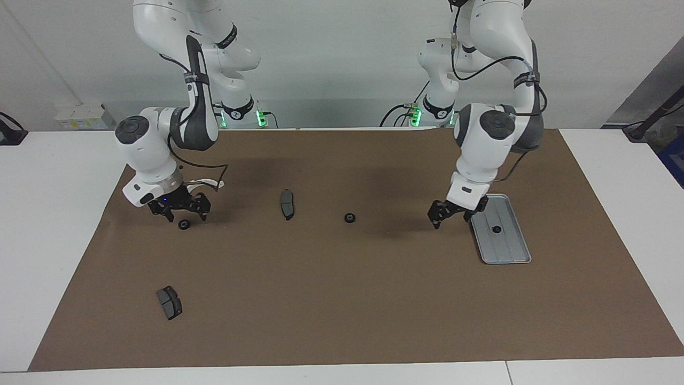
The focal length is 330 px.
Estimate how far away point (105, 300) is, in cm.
85.7
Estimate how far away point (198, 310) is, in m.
0.844
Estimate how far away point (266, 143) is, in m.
1.204
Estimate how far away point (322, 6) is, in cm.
149.0
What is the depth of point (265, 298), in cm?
86.7
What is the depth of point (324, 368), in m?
0.775
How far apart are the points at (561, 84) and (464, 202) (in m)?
1.696
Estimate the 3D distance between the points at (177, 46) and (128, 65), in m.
1.242
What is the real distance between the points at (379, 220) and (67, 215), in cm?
95.0
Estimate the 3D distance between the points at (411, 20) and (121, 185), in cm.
140.1
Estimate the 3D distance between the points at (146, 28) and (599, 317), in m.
1.303
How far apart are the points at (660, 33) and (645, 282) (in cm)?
150.1
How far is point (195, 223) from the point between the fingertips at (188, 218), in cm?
5.4
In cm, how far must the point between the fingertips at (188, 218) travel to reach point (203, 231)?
6.2
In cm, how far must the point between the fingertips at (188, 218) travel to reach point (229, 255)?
16.0
